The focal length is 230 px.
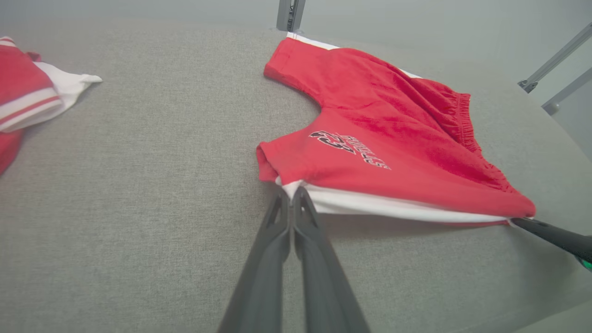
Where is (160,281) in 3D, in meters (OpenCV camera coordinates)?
(-0.102, 0.079, 0.167)

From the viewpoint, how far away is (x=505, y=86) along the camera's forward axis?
1.617 feet

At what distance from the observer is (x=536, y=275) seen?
24.1 cm

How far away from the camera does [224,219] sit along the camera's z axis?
197 mm

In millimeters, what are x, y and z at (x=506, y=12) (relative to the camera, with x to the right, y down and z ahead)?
(663, -518, 664)

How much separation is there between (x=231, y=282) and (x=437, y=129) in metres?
0.31

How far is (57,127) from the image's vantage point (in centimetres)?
20.5

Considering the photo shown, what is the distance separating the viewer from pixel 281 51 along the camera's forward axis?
1.057 feet

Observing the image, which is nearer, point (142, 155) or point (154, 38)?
point (142, 155)

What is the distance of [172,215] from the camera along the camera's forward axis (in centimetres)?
18.9

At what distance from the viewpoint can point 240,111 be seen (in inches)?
10.11

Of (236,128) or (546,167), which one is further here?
(546,167)

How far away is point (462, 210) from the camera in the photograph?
227 millimetres

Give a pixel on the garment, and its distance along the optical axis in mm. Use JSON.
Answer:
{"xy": [379, 139], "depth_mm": 265}

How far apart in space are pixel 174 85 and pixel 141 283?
210 mm

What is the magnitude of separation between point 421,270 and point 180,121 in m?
0.28

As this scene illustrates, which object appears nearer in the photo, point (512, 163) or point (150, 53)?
point (150, 53)

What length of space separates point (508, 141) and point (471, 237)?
231 millimetres
